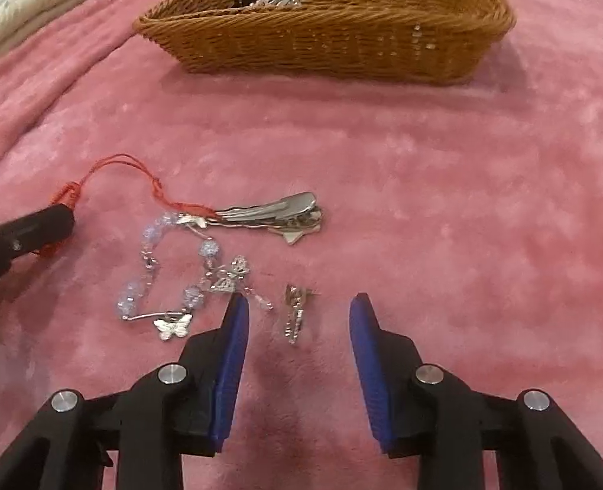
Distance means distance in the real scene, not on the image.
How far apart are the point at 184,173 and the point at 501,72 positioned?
239mm

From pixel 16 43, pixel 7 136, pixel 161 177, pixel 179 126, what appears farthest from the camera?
pixel 16 43

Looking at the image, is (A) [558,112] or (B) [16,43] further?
(B) [16,43]

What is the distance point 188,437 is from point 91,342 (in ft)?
0.335

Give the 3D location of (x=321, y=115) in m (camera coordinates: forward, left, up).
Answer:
(0.215, -0.012, 0.079)

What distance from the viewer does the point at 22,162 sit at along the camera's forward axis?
9.41 inches

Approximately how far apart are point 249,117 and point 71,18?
498 millimetres

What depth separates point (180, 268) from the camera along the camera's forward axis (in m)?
0.159

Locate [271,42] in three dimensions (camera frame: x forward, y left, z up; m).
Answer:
(0.225, 0.021, 0.140)

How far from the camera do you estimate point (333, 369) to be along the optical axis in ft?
0.410

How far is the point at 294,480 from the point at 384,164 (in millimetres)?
150

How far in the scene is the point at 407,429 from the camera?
64mm

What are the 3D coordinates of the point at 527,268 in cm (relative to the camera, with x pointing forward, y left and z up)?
(13.5, -9.7, -1.2)

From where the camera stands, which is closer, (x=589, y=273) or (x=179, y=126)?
(x=589, y=273)

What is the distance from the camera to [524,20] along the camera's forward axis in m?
0.291

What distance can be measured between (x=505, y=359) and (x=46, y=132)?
371 mm

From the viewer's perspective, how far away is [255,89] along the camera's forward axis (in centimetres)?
24.4

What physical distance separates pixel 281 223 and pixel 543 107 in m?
0.196

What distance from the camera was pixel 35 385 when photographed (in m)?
0.127

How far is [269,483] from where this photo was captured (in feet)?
0.337

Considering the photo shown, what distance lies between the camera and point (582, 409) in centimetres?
9.5

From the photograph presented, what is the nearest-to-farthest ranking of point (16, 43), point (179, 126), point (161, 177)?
point (161, 177) < point (179, 126) < point (16, 43)

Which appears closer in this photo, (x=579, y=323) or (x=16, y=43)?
(x=579, y=323)
